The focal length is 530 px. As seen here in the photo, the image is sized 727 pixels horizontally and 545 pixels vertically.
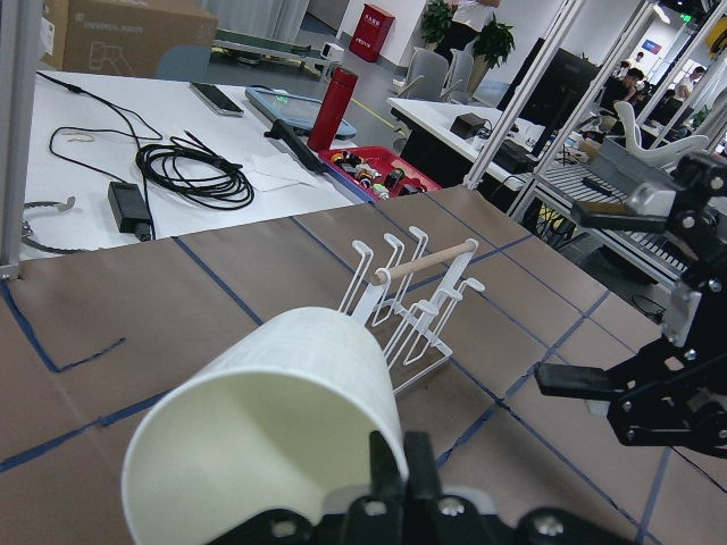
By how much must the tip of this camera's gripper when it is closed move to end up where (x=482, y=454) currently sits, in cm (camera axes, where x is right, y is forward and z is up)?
(13.4, 51.2, -17.6)

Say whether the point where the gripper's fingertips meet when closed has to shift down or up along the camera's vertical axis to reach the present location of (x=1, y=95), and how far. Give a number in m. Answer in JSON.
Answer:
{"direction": "up", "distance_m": 0.219}

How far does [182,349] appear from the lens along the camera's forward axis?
1.984 ft

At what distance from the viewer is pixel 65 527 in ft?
1.34

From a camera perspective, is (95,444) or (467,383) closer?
(95,444)

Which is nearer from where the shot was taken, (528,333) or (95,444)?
(95,444)

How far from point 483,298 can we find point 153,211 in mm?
628

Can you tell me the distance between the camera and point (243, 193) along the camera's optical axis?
110.8 cm

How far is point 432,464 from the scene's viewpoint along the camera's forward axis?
135mm

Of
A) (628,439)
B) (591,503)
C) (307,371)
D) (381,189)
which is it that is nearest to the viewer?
(307,371)

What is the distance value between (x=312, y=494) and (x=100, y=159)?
0.97m

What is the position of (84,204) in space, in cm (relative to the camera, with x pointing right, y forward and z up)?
(-46.4, 85.8, 10.9)

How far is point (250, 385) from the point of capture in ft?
0.68

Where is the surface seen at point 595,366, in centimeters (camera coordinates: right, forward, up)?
(42.6, 98.5, -17.7)

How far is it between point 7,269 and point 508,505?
0.64 meters

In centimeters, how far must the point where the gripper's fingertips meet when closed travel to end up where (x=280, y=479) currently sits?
6.4

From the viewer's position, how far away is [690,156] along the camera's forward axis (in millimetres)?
258

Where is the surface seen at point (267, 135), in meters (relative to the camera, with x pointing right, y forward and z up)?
(-0.269, 1.400, 0.363)

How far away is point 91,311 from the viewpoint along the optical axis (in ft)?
1.94

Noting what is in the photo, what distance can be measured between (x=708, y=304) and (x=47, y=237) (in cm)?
81.2

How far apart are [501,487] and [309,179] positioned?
874mm

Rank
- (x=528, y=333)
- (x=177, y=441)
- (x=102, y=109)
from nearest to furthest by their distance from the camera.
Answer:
1. (x=177, y=441)
2. (x=528, y=333)
3. (x=102, y=109)

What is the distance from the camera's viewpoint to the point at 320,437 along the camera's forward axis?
0.21 m

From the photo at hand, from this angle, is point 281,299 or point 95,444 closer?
point 95,444

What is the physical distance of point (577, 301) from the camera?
3.916 feet

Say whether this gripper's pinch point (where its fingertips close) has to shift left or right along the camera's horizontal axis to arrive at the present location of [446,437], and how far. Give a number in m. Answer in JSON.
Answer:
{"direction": "right", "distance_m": 0.088}

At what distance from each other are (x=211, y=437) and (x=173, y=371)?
42.2 cm
